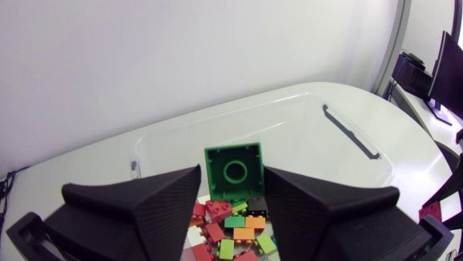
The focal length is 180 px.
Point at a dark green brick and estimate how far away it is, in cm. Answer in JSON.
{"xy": [234, 172], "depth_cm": 9.8}
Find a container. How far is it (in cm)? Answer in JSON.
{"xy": [182, 136], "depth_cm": 20.7}
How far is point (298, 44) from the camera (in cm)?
56.8
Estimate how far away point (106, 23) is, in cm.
26.9
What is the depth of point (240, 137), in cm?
25.0
